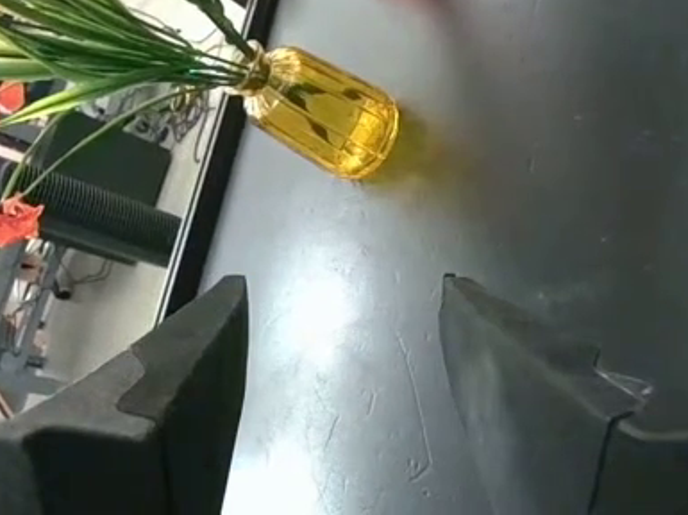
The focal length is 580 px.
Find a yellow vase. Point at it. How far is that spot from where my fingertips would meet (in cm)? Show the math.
Where the fingertips would meet: pixel (346, 300), depth ~ 11.0 cm
Yellow vase: pixel (313, 104), depth ~ 35.2 cm
Ahead = object depth - fingertip depth = 35.2 - 11.0 = 24.2 cm
Right of the fingertips ~ 0.2 cm
Down from the fingertips ~ -7.6 cm
Distance = sqrt(ahead**2 + right**2 + down**2) = sqrt(24.2**2 + 0.2**2 + (-7.6)**2) = 25.4 cm
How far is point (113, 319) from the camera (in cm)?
278.9
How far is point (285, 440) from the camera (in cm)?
36.9
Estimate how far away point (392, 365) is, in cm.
32.3
